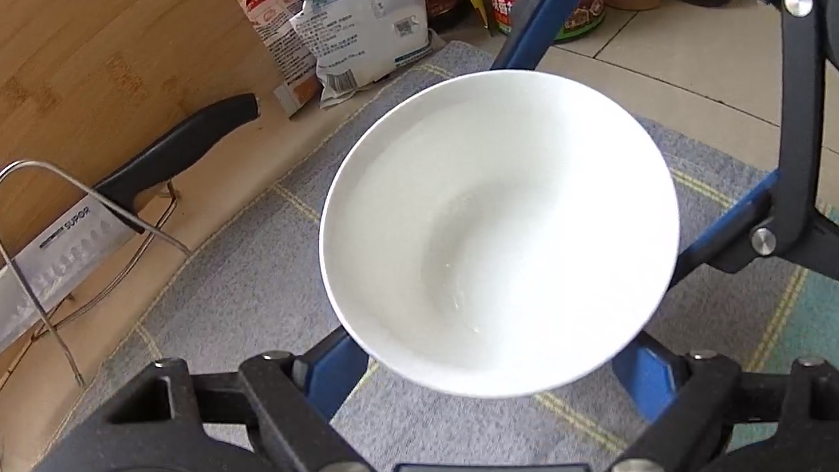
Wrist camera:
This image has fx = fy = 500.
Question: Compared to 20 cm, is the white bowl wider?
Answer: No.

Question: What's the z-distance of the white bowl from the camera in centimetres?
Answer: ~18.3 cm.

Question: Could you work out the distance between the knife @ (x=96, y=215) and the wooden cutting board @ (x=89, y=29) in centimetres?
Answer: ~12.3 cm.

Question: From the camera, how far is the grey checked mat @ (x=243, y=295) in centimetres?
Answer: ~28.6 cm.

